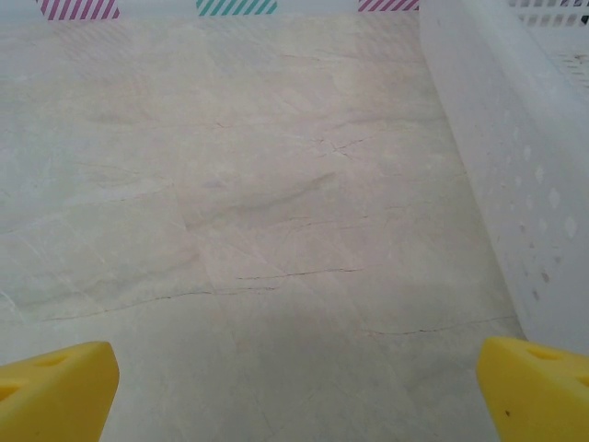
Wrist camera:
Compute the depth of the spot at pixel (385,139) in camera coordinates. (in centimeters) Digits only. 24.4
What distance is the spot at pixel (317,208) from the camera at, in centimeters? Digits only. 20.9
Find the real distance, not the image one, between the spot at pixel (312,251) and the spot at pixel (123,231). (in centimeters) Digits only. 10.8
Ranking the spot at pixel (206,143) and the spot at pixel (445,358) by distance from the camera, which comes out farther? spot at pixel (206,143)
Of the spot at pixel (426,87) and the spot at pixel (123,231), which is a longer way from the camera? spot at pixel (426,87)
Guess how far the spot at pixel (312,251) is from the lens. (in centimeters) Digits only. 19.1
